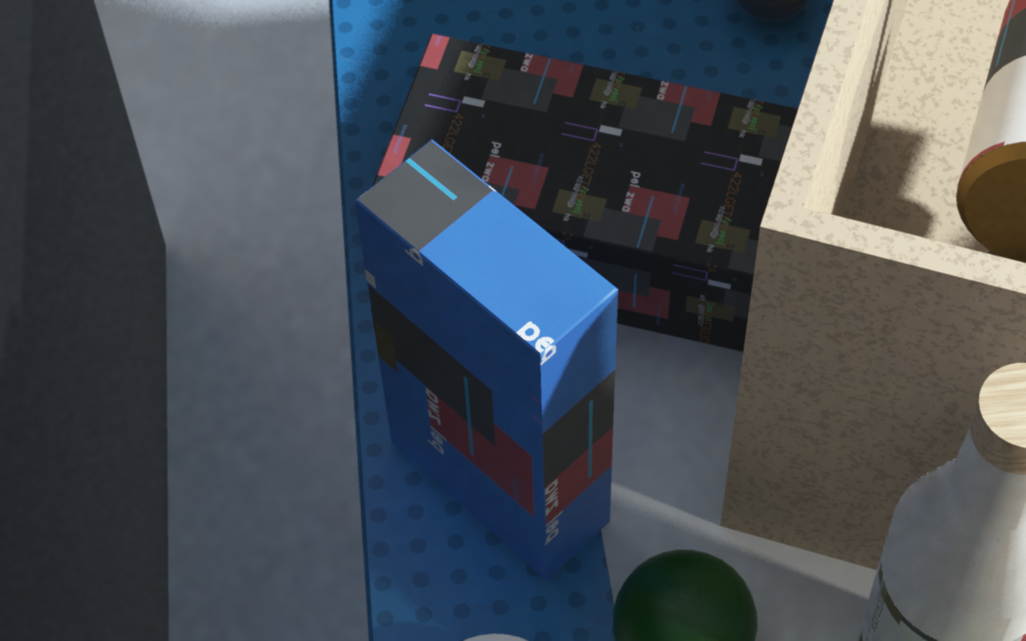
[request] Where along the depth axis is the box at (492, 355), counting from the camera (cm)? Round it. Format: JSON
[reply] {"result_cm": 74}
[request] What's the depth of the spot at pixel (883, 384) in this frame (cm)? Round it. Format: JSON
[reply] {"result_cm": 74}
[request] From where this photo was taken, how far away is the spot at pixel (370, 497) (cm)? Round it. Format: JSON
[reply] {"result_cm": 89}
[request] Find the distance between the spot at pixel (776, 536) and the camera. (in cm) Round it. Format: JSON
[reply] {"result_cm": 86}
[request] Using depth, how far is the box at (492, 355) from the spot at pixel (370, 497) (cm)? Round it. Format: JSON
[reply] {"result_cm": 17}
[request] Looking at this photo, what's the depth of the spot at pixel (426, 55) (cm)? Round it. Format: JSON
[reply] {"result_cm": 93}
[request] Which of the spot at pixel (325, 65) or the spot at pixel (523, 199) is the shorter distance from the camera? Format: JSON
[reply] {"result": "spot at pixel (523, 199)"}
